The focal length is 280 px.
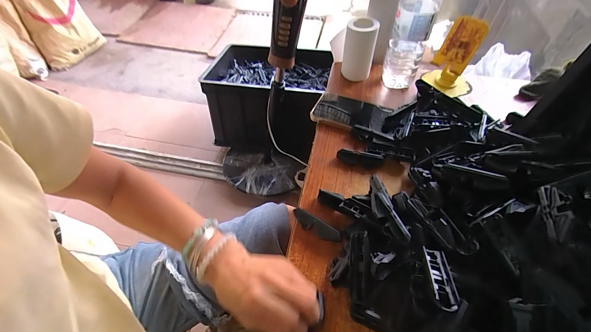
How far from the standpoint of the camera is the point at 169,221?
33.2 cm

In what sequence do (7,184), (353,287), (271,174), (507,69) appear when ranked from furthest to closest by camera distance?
(271,174) → (507,69) → (353,287) → (7,184)

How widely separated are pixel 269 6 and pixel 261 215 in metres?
2.138

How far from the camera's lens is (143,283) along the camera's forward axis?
1.338 ft

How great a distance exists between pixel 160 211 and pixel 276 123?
72.5 cm

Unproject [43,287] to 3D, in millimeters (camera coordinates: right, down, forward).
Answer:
(-186, 90, 204)

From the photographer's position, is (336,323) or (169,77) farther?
(169,77)

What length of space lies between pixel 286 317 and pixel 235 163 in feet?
3.100

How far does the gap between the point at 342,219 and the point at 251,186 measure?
743 millimetres

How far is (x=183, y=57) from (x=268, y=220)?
1740 mm

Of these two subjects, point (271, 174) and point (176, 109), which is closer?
point (271, 174)

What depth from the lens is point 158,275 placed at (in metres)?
0.419

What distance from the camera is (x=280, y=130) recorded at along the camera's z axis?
103.5 centimetres

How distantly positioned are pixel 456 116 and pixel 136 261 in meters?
0.571

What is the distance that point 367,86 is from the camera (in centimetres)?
58.3

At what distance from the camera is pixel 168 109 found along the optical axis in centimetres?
149.6

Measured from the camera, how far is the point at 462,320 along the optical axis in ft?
0.777

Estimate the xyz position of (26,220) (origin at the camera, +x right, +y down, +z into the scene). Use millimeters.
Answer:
(-190, 39, 195)

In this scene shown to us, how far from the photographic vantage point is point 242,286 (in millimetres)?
267

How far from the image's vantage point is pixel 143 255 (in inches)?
17.62

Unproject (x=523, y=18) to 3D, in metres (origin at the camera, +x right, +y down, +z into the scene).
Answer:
(0.485, -0.314, 0.585)

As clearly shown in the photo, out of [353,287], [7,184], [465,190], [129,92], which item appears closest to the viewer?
[7,184]

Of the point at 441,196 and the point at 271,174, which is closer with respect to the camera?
the point at 441,196
